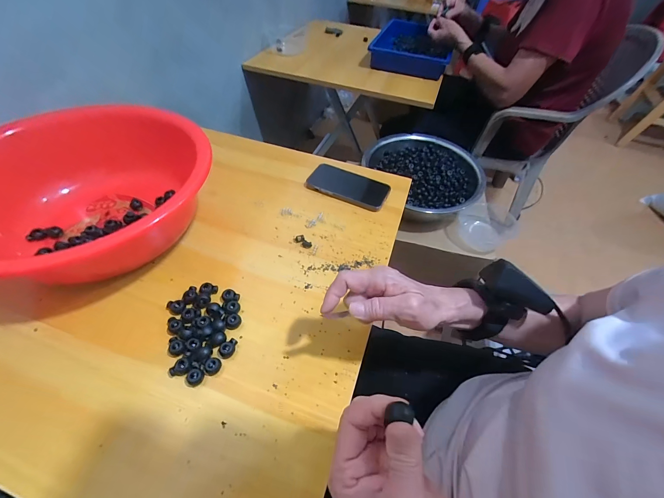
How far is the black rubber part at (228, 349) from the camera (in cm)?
34.4
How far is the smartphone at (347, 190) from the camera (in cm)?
54.7
